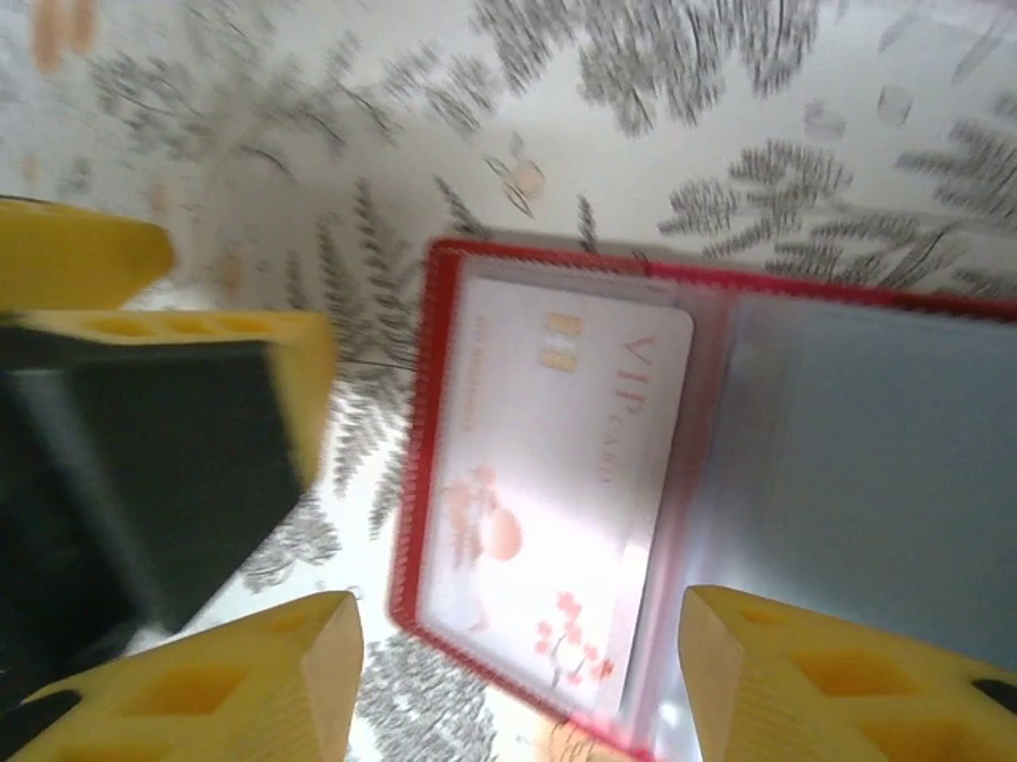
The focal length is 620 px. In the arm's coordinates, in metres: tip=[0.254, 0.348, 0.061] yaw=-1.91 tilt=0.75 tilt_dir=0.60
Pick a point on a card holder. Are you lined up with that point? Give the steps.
Card holder: pixel (820, 396)
Spot straight below the gripper: (649, 543)
Offset right in the image ≈ 0.033 m
Offset up in the image ≈ 0.031 m
Image right, in the arm's axes = (cos(yaw), sin(yaw)) = (cos(-1.91), sin(-1.91)) = (-0.333, -0.943)
Image up, in the arm's axes = (-sin(yaw), cos(yaw)) = (0.943, -0.333)
Move = offset right · image right + offset up · image up = 0.033 · (-0.333, -0.943) + 0.031 · (0.943, -0.333) = (0.018, -0.041) m
New position = tip + move = (0.254, 0.348) + (0.018, -0.041) = (0.272, 0.307) m
Distance to move = √(0.018² + (-0.041)²) = 0.045 m
Lined up (within 0.02 m)? 0.045 ≥ 0.02, so no
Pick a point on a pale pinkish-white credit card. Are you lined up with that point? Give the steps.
Pale pinkish-white credit card: pixel (563, 380)
Spot straight below the gripper: (649, 543)
Offset right in the image ≈ -0.019 m
Offset up in the image ≈ 0.034 m
Image right, in the arm's axes = (cos(yaw), sin(yaw)) = (cos(-1.91), sin(-1.91)) = (-0.333, -0.943)
Image up, in the arm's axes = (-sin(yaw), cos(yaw)) = (0.943, -0.333)
Move = offset right · image right + offset up · image up = -0.019 · (-0.333, -0.943) + 0.034 · (0.943, -0.333) = (0.038, 0.007) m
New position = tip + move = (0.254, 0.348) + (0.038, 0.007) = (0.292, 0.355) m
Distance to move = √(0.038² + 0.007²) = 0.039 m
Lined up (within 0.02 m)? 0.039 ≥ 0.02, so no
